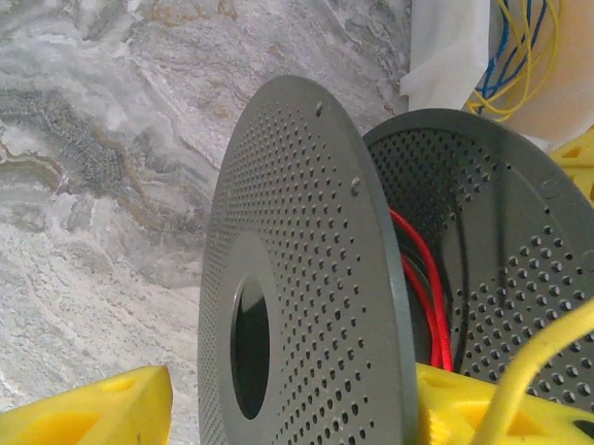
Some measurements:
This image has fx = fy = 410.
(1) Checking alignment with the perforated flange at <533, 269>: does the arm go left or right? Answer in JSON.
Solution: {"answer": "right"}
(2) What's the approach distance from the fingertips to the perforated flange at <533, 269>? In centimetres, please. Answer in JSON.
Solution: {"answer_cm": 3.2}
